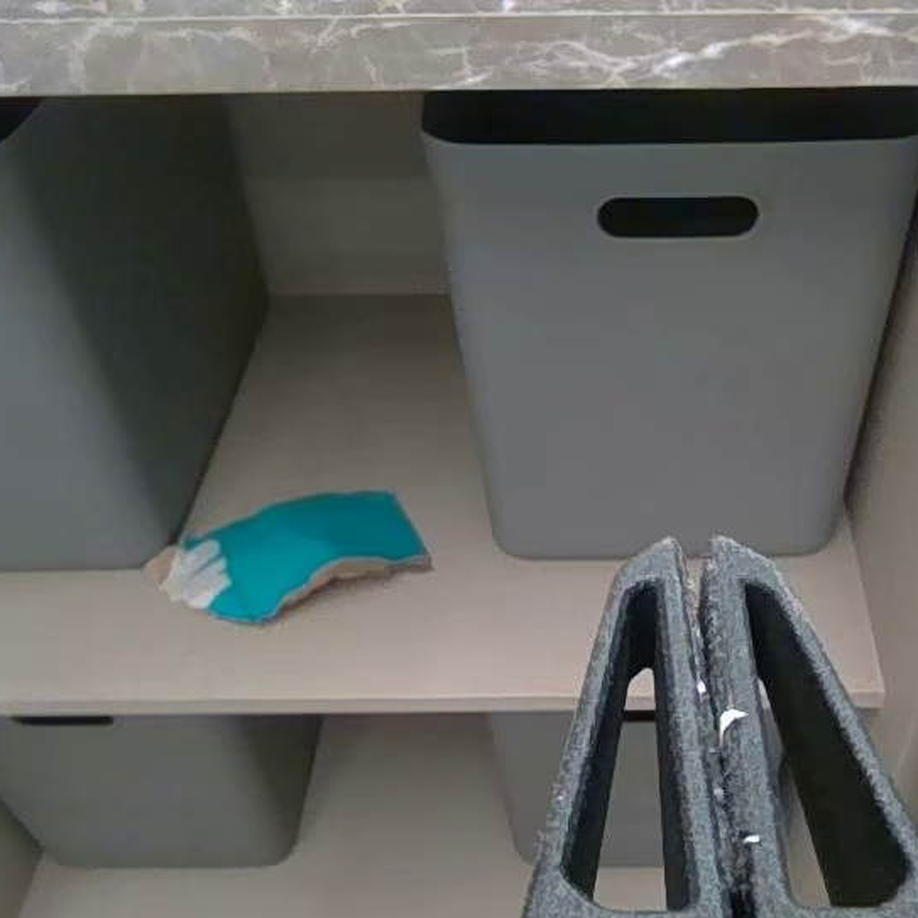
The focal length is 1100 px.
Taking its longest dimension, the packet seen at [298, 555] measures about 17 centimeters.
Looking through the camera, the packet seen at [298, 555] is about 73 centimeters away.
